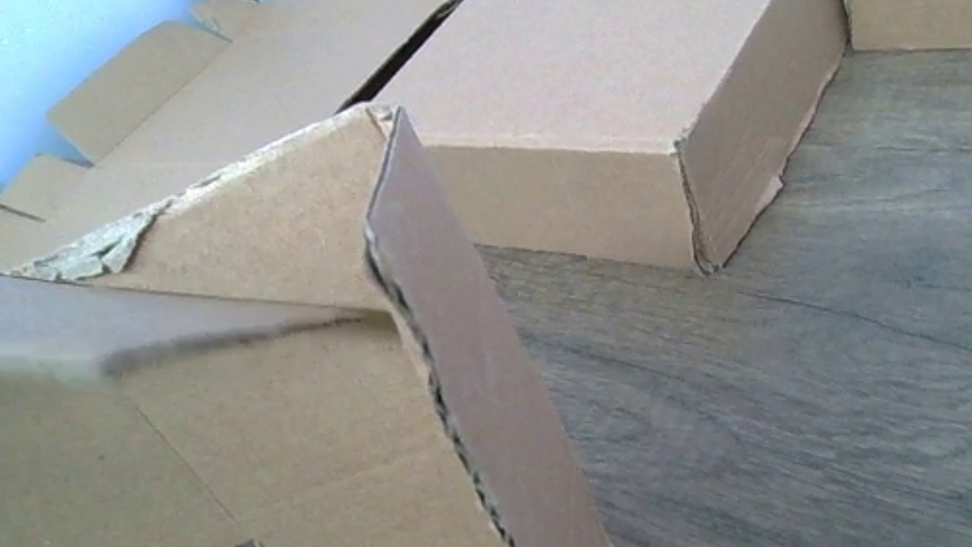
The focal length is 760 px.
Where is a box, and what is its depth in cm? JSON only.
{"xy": [615, 99], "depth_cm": 29.3}
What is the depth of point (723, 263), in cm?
30.2
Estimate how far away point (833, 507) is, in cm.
22.6
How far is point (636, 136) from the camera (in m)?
0.27
